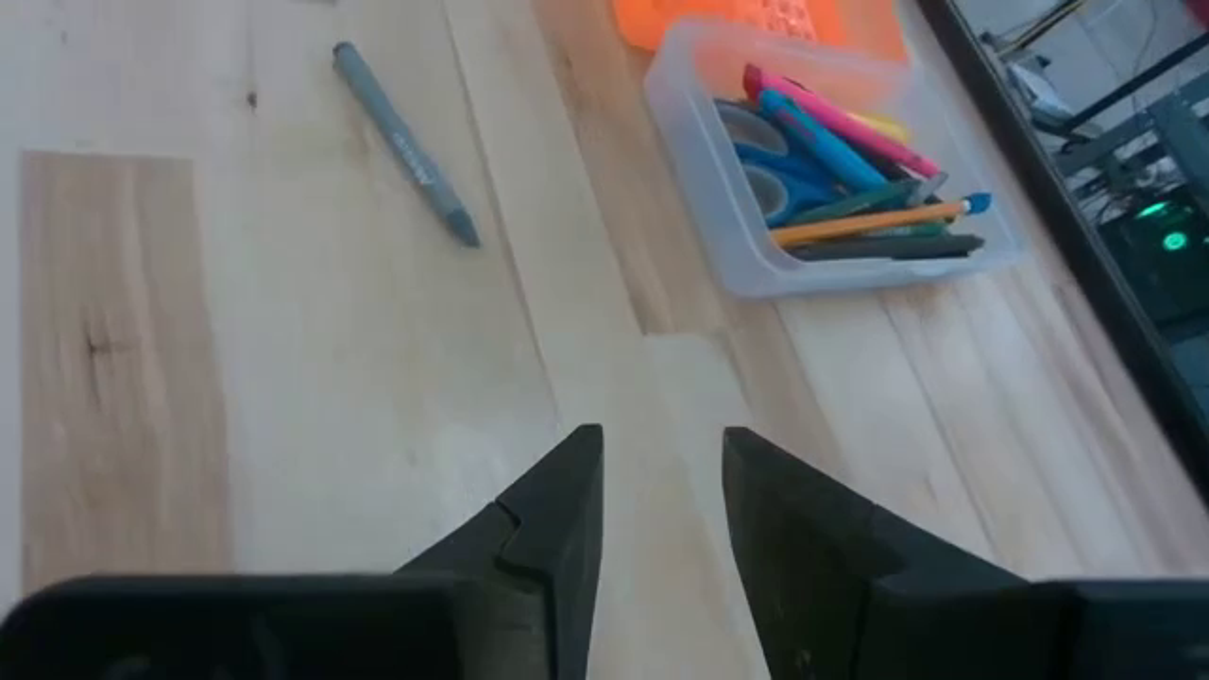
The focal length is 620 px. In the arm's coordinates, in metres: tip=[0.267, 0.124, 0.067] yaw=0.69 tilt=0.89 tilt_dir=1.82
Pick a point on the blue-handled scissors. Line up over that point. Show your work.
Blue-handled scissors: pixel (790, 182)
Where the gripper would land: (500, 516)
Offset right in the image: about 0.132 m
Offset up in the image: about 0.166 m
Image right, in the arm's axes = (cos(yaw), sin(yaw)) = (cos(0.69), sin(0.69)) = (0.771, 0.637)
Image up, in the arm's axes = (-sin(yaw), cos(yaw)) = (-0.637, 0.771)
Move = offset right * image right + offset up * image up = 0.132 * (0.771, 0.637) + 0.166 * (-0.637, 0.771) = (-0.004, 0.212) m
Target = tip + move = (0.267, 0.124) + (-0.004, 0.212) = (0.263, 0.336) m
Length of the move = sqrt((-0.004)^2 + 0.212^2) = 0.212 m
Lined up already (within 0.02 m)? 0.212 >= 0.02, so no
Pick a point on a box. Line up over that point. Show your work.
Box: pixel (707, 50)
Where the gripper would land: (500, 516)
Offset right in the image: about 0.079 m
Offset up in the image: about 0.218 m
Image right, in the arm's axes = (cos(yaw), sin(yaw)) = (cos(0.69), sin(0.69)) = (0.771, 0.637)
Image up, in the arm's axes = (-sin(yaw), cos(yaw)) = (-0.637, 0.771)
Move = offset right * image right + offset up * image up = 0.079 * (0.771, 0.637) + 0.218 * (-0.637, 0.771) = (-0.078, 0.218) m
Target = tip + move = (0.267, 0.124) + (-0.078, 0.218) = (0.189, 0.342) m
Length of the move = sqrt((-0.078)^2 + 0.218^2) = 0.232 m
Lined up already (within 0.02 m)? 0.232 >= 0.02, so no
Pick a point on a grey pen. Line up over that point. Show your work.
Grey pen: pixel (412, 159)
Where the gripper would land: (500, 516)
Offset right in the image: about -0.041 m
Offset up in the image: about 0.120 m
Image right, in the arm's axes = (cos(yaw), sin(yaw)) = (cos(0.69), sin(0.69)) = (0.771, 0.637)
Image up, in the arm's axes = (-sin(yaw), cos(yaw)) = (-0.637, 0.771)
Move = offset right * image right + offset up * image up = -0.041 * (0.771, 0.637) + 0.120 * (-0.637, 0.771) = (-0.108, 0.066) m
Target = tip + move = (0.267, 0.124) + (-0.108, 0.066) = (0.159, 0.190) m
Length of the move = sqrt((-0.108)^2 + 0.066^2) = 0.127 m
Lined up already (within 0.02 m)? 0.127 >= 0.02, so no
